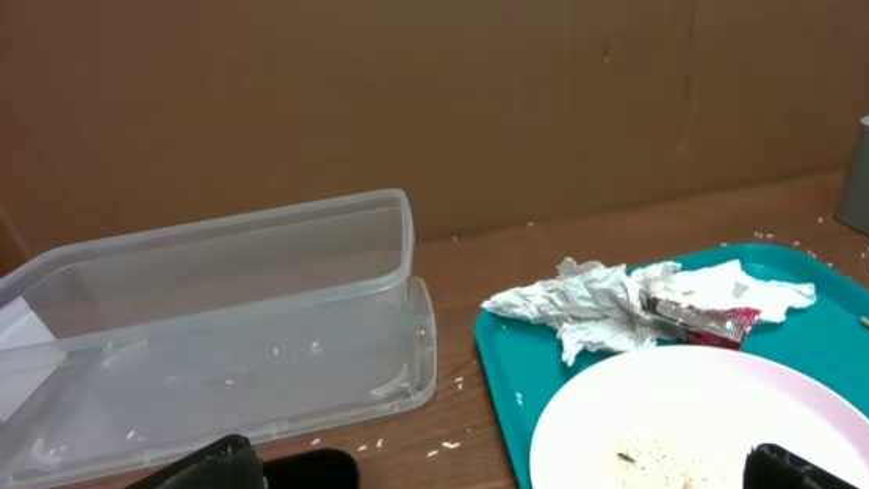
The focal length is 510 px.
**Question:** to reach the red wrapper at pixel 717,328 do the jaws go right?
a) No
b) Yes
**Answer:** b)

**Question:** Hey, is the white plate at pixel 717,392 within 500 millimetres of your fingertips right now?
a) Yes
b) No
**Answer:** a)

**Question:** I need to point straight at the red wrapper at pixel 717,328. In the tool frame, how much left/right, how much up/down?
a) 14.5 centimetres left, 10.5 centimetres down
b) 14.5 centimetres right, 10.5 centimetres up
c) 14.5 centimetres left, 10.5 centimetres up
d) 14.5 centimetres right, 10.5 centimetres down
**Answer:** d)

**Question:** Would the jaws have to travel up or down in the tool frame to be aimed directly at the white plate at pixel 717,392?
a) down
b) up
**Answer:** a)

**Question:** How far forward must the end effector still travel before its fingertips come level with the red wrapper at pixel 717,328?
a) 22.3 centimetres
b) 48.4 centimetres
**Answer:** a)

